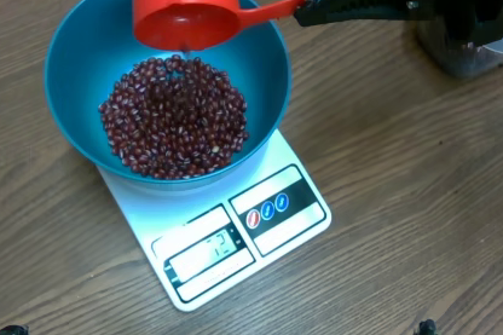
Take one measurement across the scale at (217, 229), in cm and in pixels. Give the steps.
Real size ≈ 15.1 cm
Edges: (140, 243), (295, 155)
Size in the image = √((295 - 140)² + (243 - 155)²) = 178 px
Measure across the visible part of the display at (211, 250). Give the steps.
Real size ≈ 5.1 cm
Edges: (175, 271), (231, 239)
Size in the image = √((231 - 175)² + (271 - 239)²) = 64 px
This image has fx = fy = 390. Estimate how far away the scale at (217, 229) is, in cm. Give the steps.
Depth = focal length · real size / size in the image = 390 · 15.1 / 178 = 33.1 cm
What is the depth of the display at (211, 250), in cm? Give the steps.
Depth = focal length · real size / size in the image = 390 · 5.1 / 64 = 31.1 cm
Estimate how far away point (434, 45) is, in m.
0.384
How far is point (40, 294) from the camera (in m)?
0.317
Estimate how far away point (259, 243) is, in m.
0.324
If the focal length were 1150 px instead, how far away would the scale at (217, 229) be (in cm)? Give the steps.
Depth = focal length · real size / size in the image = 1150 · 15.1 / 178 = 97.6 cm
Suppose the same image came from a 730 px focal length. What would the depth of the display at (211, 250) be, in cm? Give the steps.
Depth = focal length · real size / size in the image = 730 · 5.1 / 64 = 58.2 cm
